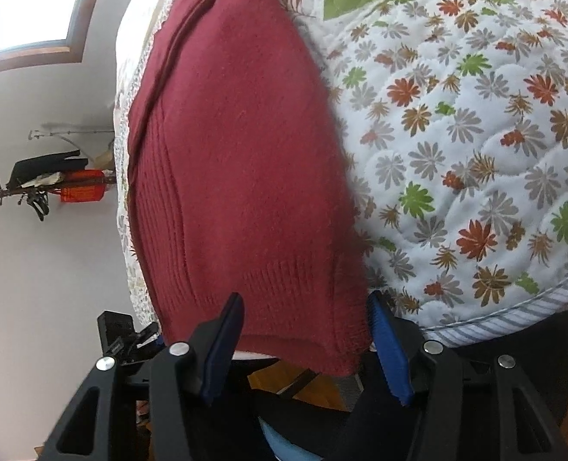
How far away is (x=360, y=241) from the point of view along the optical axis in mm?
110

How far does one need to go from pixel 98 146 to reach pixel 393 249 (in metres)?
2.960

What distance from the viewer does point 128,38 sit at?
80.5cm

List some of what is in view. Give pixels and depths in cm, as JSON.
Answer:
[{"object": "white quilt", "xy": [499, 129], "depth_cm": 5.7}]

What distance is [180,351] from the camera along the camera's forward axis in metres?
0.077

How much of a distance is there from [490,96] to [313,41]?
0.349 ft

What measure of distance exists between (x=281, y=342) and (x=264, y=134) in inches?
5.09

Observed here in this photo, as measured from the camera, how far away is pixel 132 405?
0.065 m

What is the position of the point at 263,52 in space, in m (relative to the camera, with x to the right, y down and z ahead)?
(-0.016, -0.116, 0.145)

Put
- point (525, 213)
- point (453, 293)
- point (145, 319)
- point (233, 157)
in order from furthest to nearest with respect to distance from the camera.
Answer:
point (145, 319) > point (233, 157) > point (453, 293) > point (525, 213)

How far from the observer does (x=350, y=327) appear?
0.367ft

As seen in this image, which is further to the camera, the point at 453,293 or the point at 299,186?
the point at 299,186

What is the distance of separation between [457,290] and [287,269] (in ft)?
0.290

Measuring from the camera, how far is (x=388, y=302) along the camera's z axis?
0.102 metres

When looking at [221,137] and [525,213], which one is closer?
[525,213]

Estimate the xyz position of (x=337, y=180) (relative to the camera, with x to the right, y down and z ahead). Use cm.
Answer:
(2.3, -2.2, 11.2)

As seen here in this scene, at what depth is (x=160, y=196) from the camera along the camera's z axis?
330mm

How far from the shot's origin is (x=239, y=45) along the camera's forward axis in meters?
0.160
